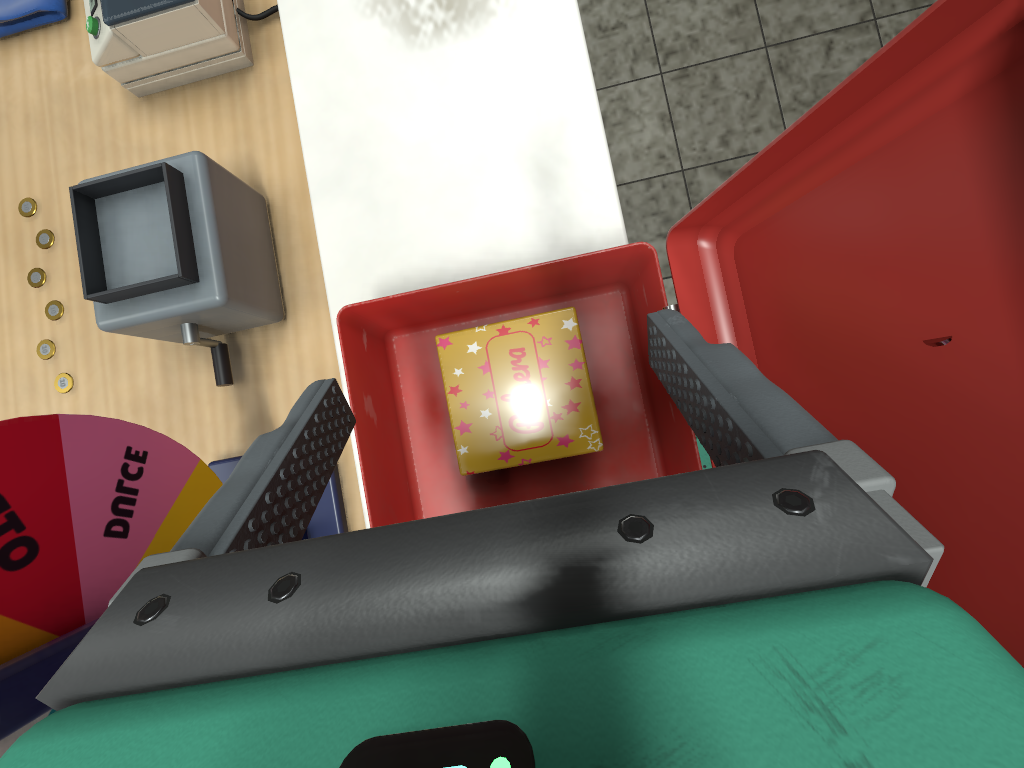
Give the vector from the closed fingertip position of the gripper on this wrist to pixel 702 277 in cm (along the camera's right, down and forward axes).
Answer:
(9.9, -4.6, 5.4)

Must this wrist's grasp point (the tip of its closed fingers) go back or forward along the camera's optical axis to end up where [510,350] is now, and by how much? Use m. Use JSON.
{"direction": "forward", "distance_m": 0.082}

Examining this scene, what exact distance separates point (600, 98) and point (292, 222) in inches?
49.71

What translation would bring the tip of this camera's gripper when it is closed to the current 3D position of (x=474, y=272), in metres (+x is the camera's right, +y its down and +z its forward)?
(-0.017, -0.066, 0.121)

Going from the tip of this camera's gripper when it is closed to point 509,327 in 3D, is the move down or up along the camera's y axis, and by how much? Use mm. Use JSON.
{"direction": "up", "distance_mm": 26}

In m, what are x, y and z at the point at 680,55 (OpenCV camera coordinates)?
(0.545, -1.063, 1.387)

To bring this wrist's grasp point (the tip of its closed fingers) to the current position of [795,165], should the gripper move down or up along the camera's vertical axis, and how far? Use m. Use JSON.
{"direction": "up", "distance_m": 0.073}

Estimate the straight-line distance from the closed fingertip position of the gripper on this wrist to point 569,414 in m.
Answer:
0.089

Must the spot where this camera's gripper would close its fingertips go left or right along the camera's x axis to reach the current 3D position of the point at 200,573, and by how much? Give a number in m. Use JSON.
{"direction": "left", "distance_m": 0.042}

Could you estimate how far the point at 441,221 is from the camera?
27.7 cm

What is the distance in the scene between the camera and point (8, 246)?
1.937ft

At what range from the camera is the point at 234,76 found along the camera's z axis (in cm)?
56.7

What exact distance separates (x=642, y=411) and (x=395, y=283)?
175 mm

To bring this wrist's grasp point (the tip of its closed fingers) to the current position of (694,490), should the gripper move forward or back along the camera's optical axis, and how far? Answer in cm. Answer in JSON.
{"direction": "back", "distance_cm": 9.1}

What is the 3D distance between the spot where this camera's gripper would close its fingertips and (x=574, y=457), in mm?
125

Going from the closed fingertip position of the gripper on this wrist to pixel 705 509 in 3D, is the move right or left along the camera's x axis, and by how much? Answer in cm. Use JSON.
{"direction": "right", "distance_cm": 3.3}

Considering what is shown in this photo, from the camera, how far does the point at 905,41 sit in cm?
10.1

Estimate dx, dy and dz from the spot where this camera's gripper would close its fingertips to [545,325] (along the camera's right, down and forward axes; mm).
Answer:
(25, -27, 81)

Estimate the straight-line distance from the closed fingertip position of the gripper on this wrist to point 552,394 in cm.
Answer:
8.5

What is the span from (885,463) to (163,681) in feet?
0.639
